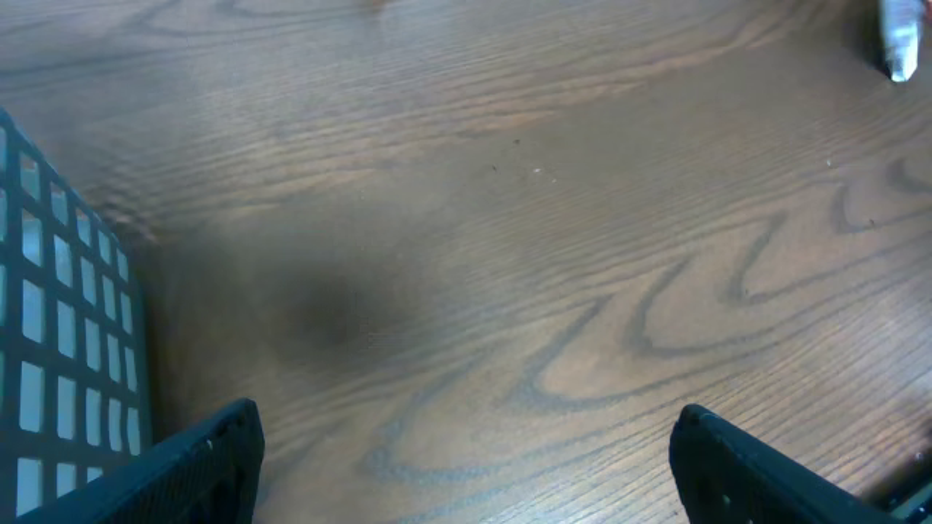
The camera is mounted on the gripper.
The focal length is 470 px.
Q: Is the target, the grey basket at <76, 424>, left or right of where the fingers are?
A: Left.
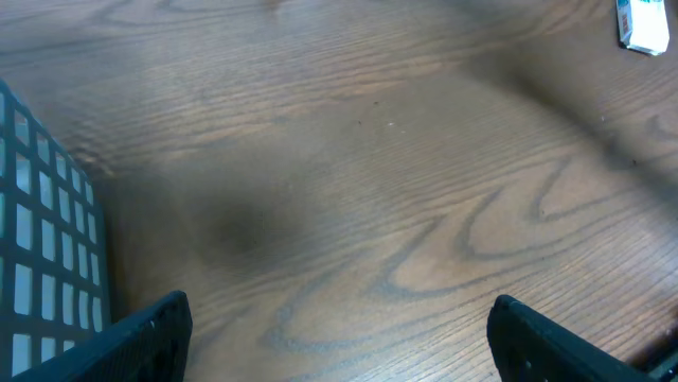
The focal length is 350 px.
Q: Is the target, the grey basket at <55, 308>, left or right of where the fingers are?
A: Left.
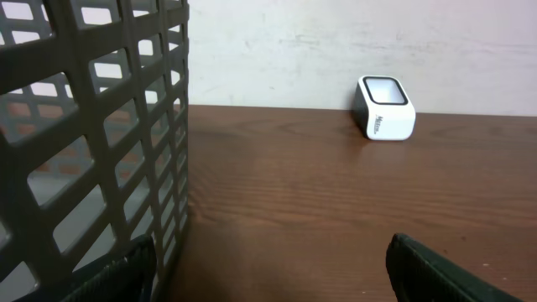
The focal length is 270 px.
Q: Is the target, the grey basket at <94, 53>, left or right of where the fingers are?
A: Left.
